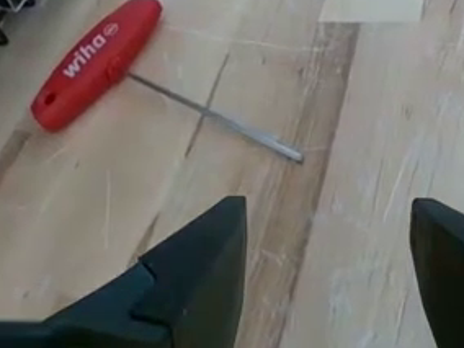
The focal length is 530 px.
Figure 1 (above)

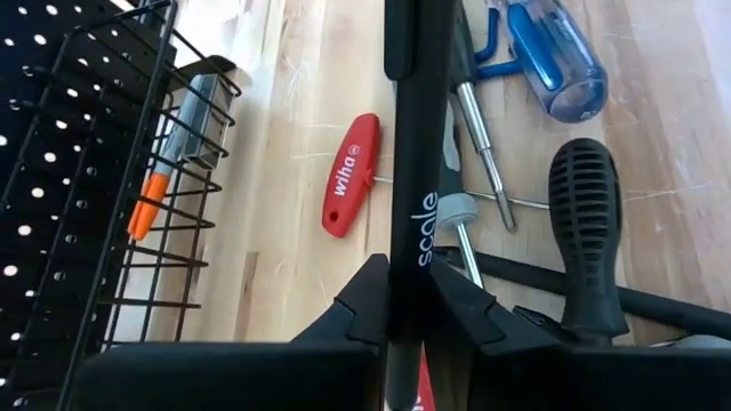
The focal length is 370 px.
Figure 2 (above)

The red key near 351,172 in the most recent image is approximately 0.027 m in width.
